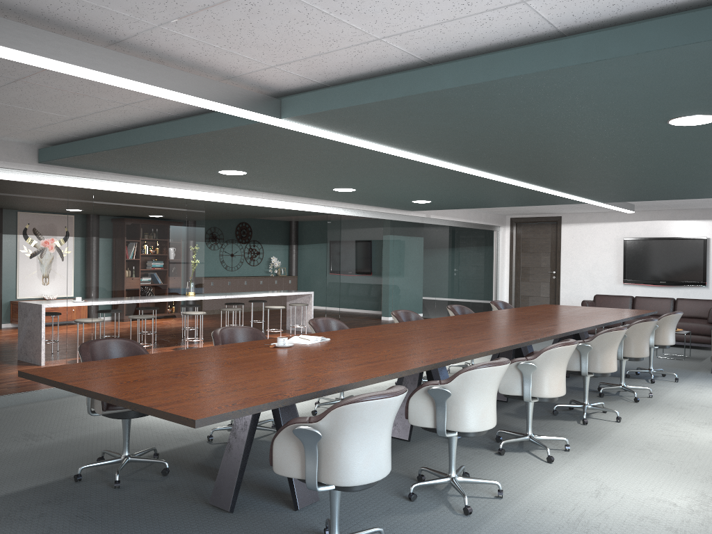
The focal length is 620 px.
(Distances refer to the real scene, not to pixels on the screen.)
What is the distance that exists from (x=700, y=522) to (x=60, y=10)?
365 cm

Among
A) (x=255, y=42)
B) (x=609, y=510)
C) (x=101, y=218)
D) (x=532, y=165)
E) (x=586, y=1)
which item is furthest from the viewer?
(x=101, y=218)

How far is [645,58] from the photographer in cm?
229

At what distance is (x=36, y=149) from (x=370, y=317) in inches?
202

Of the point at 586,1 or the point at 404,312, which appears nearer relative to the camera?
the point at 586,1

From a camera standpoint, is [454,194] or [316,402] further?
[454,194]

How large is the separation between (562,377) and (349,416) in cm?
216

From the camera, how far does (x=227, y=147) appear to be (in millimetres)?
4306

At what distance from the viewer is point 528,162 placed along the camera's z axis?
4.74 meters

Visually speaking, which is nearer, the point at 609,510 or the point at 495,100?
the point at 495,100

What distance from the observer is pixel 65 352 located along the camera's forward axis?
552 cm

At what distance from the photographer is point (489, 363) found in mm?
3088

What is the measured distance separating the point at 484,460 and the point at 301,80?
8.41 feet

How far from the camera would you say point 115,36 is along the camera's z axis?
8.54 feet

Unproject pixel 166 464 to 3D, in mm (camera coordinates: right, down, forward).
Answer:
(-1091, 1135, 3552)

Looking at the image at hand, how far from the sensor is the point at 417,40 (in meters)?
2.60

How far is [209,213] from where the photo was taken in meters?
10.7

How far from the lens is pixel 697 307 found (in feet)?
31.4

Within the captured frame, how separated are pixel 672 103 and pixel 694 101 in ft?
0.30

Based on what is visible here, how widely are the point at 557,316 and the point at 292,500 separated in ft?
13.2

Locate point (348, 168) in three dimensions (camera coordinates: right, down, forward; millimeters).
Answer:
(-62, -831, 5211)

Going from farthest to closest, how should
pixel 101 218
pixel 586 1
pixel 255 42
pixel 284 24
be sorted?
pixel 101 218
pixel 255 42
pixel 284 24
pixel 586 1

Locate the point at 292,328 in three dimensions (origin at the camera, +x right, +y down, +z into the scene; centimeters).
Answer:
(-112, 108, 1086)
